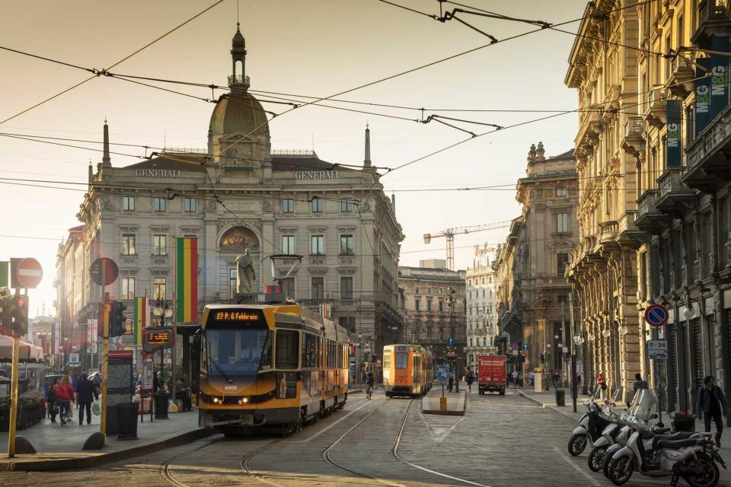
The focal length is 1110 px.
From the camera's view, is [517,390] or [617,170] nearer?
[617,170]

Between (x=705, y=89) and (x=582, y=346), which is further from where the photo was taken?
(x=582, y=346)

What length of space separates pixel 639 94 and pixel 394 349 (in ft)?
77.7

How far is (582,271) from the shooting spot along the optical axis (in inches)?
2334

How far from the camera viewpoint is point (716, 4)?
29.7 meters

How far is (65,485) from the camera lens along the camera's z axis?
15578 mm

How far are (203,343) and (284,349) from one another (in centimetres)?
197

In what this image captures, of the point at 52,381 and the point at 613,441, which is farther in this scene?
the point at 52,381

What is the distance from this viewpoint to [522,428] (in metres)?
30.6

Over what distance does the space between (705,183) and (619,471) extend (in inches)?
640

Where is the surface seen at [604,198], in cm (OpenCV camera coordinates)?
(1118, -208, 5162)

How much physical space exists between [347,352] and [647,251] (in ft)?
39.7

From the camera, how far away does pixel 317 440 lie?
83.3ft

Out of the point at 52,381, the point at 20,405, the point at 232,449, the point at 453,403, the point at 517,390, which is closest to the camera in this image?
the point at 232,449

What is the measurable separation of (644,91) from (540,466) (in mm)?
25762

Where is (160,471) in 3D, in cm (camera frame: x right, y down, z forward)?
(-329, 366, 1773)

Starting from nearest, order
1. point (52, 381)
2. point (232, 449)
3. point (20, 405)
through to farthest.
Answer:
point (232, 449), point (20, 405), point (52, 381)

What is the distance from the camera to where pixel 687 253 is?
115 ft

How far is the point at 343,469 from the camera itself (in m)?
17.9

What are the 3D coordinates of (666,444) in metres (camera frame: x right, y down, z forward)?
(4.47, 2.98, 16.42)

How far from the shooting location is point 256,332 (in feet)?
84.7

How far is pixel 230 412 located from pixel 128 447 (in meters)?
4.43

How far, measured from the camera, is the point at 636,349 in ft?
151
